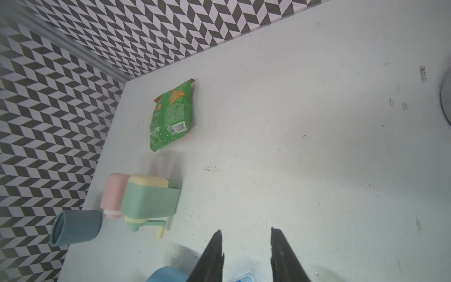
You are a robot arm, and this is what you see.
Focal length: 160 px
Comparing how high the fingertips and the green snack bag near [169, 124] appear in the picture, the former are lower.
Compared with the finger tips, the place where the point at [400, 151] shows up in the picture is higher.
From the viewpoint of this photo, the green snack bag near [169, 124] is 33 cm away.
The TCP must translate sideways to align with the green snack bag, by 14 cm left.
